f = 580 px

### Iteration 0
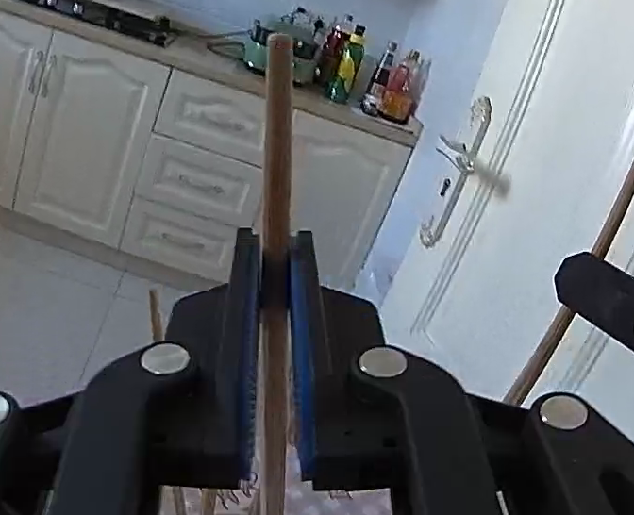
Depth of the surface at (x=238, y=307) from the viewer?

approximately 0.10 m

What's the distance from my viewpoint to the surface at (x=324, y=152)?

approximately 1.83 m

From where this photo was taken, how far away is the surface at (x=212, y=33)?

approximately 2.10 m

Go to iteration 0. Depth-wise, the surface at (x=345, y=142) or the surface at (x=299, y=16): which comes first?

the surface at (x=345, y=142)

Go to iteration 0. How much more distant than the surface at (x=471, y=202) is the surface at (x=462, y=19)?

approximately 0.90 m


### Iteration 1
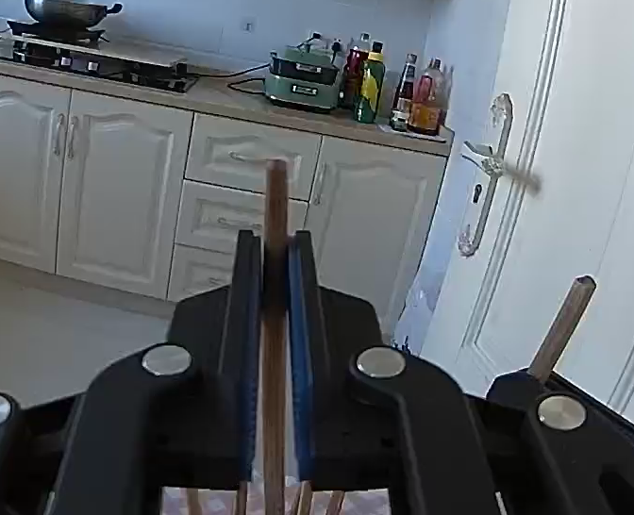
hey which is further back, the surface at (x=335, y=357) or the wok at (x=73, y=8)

the wok at (x=73, y=8)

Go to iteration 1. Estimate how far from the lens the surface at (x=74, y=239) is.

approximately 1.86 m

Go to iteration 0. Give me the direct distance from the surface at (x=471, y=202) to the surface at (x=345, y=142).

approximately 1.03 m

